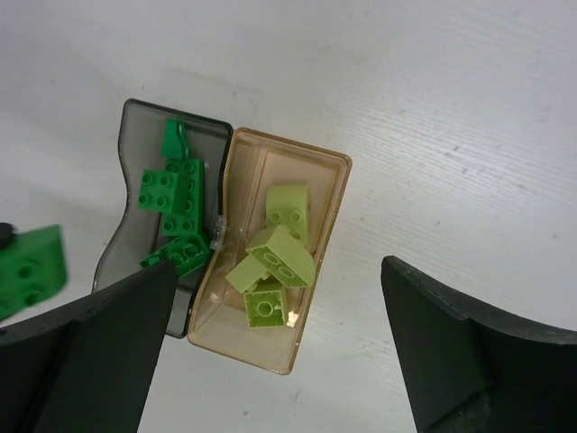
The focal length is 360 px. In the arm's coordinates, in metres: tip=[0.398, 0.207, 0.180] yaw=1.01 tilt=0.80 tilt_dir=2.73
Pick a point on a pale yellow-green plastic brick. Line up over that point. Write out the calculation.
Pale yellow-green plastic brick: at (285, 257)
Where the gripper would land: (309, 228)
Gap right in the picture ≈ -0.015 m
Gap up in the picture ≈ -0.018 m
Picture right, in the arm's axes = (cos(yaw), sin(yaw)) = (cos(1.01), sin(1.01)) = (0.532, 0.847)
Picture up, in the arm's axes = (-sin(yaw), cos(yaw)) = (-0.847, 0.532)
Move = gap right × picture right + gap up × picture up = -0.015 × (0.532, 0.847) + (-0.018) × (-0.847, 0.532) = (0.007, -0.022) m
New position = tip + move = (0.398, 0.207) + (0.007, -0.022) = (0.405, 0.185) m
Distance to move = √(0.007² + (-0.022)²) = 0.023 m
Lined up to begin with (within 0.02 m)? 0.023 ≥ 0.02, so no
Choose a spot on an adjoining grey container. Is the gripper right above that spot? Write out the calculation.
Adjoining grey container: at (137, 238)
Where the gripper would land: (309, 228)
Gap right in the picture ≈ -0.150 m
Gap up in the picture ≈ -0.011 m
Picture right, in the arm's axes = (cos(yaw), sin(yaw)) = (cos(1.01), sin(1.01)) = (0.532, 0.847)
Picture up, in the arm's axes = (-sin(yaw), cos(yaw)) = (-0.847, 0.532)
Move = gap right × picture right + gap up × picture up = -0.150 × (0.532, 0.847) + (-0.011) × (-0.847, 0.532) = (-0.070, -0.133) m
New position = tip + move = (0.398, 0.207) + (-0.070, -0.133) = (0.328, 0.074) m
Distance to move = √((-0.070)² + (-0.133)²) = 0.150 m
Lined up (within 0.02 m)? 0.150 ≥ 0.02, so no
